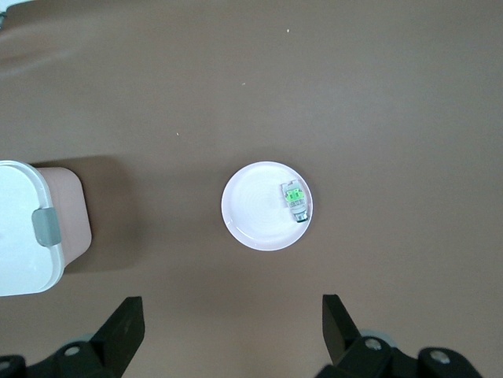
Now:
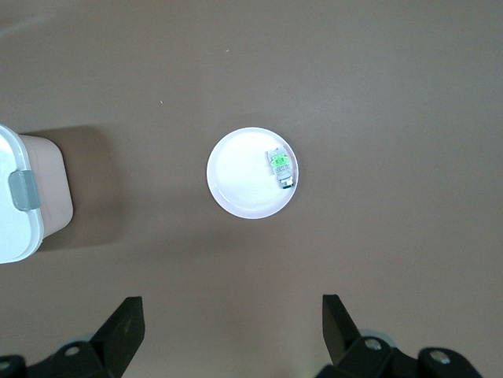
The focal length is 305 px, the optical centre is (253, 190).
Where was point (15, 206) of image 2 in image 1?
[38, 242]
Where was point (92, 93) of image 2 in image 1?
[110, 124]
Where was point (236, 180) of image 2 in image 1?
[251, 212]
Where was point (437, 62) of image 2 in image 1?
[458, 97]
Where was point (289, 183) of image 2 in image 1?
[303, 217]
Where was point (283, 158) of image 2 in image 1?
[297, 193]
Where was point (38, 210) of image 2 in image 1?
[59, 245]
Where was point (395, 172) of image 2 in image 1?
[412, 207]
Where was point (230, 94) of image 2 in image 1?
[246, 127]
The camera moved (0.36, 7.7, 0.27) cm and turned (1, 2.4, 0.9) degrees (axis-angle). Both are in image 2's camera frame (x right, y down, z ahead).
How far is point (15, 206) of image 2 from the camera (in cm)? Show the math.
Match in image 1: (38, 242)
Lens distortion: small
Without the rotation = (38, 242) rotated by (-1, -2.4, -0.9) degrees = (18, 253)
Disparity in y = 253 - 206 = 47 px
Pixels from centre = 253 - 190 = 63 px
Depth = (focal length * move down - pixels from centre * move ahead) / disparity = (305 * 7.7 - 63 * 0.27) / 47 = (2348.5 - 17.01) / 47 = 2331.49 / 47 = 49.6 cm
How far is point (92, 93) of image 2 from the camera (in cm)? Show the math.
Match in image 1: (110, 124)
Lens distortion: small
Without the rotation = (110, 124) rotated by (-1, -2.4, -0.9) degrees = (94, 131)
Disparity in y = 131 - 93 = 38 px
Pixels from centre = 131 - 190 = -59 px
Depth = (focal length * move down - pixels from centre * move ahead) / disparity = (305 * 7.7 - (-59) * 0.27) / 38 = (2348.5 - (-15.93)) / 38 = 2364.43 / 38 = 62.2 cm
